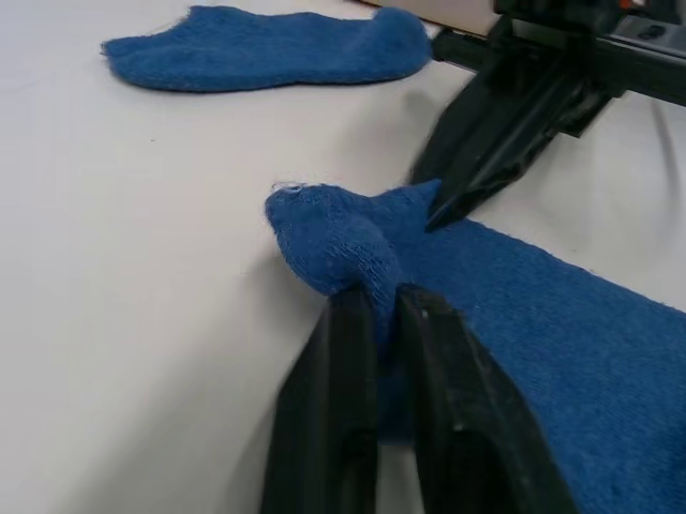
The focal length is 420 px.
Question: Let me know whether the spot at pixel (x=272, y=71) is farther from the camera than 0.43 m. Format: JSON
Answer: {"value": false}

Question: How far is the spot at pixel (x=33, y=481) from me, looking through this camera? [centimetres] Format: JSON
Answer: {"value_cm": 9.1}

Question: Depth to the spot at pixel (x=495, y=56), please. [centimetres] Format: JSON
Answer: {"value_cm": 14.8}

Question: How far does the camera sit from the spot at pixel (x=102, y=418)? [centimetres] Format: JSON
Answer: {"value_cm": 10.1}

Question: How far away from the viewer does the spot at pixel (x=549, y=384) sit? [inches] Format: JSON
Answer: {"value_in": 4.3}

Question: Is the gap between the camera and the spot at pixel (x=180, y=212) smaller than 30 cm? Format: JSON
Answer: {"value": true}

